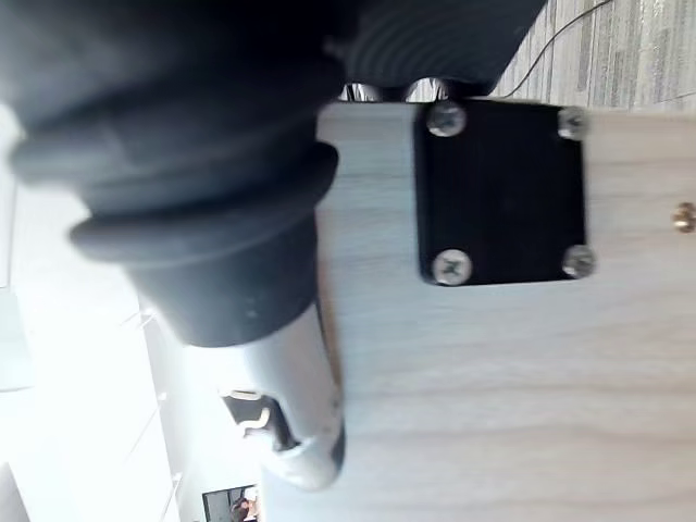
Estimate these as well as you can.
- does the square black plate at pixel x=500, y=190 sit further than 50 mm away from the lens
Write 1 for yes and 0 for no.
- 1
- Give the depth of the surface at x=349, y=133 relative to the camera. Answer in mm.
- Looks like 76 mm.
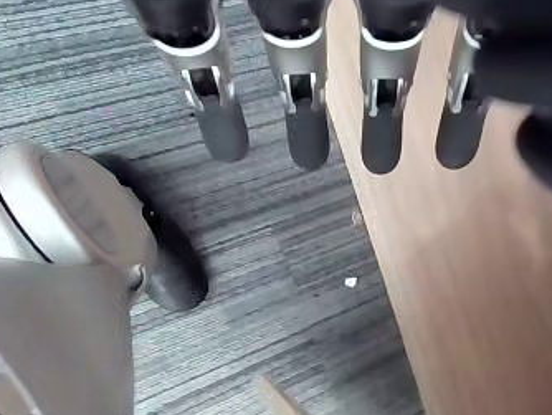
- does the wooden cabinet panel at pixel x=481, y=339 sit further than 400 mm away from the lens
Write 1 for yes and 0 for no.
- 1
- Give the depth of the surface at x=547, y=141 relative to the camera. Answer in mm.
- Looks like 52 mm.
